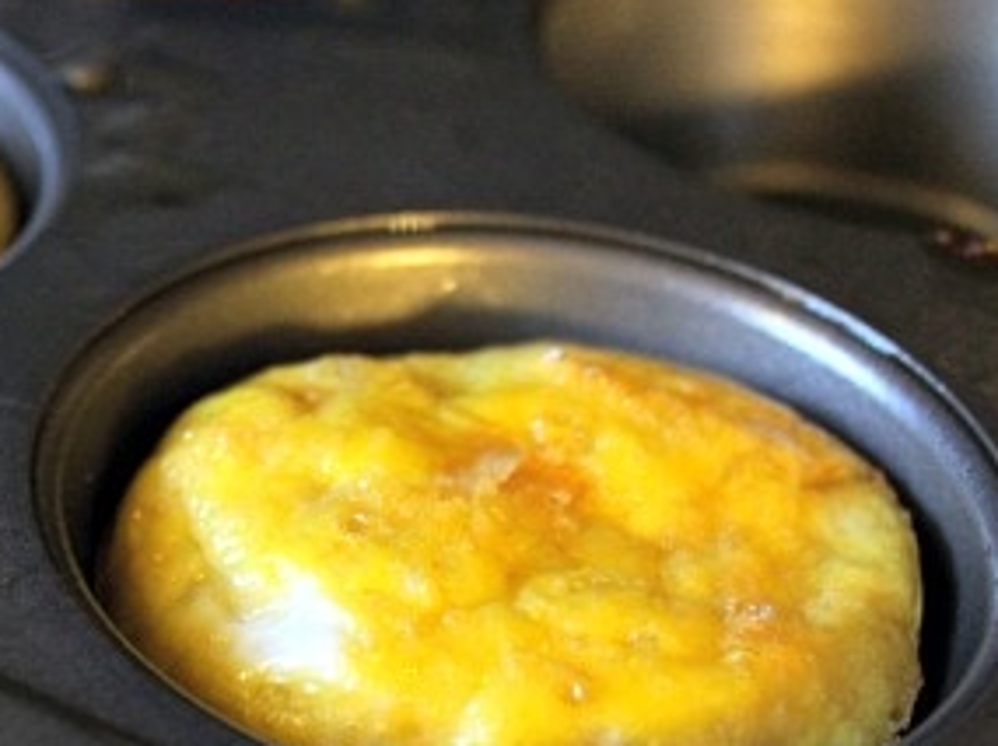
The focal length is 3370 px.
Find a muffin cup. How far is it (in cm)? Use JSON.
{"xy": [600, 313], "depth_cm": 26.4}
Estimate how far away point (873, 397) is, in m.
0.252
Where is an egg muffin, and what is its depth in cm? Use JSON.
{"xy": [527, 583], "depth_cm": 23.9}
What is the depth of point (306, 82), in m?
0.281
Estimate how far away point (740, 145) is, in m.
0.323
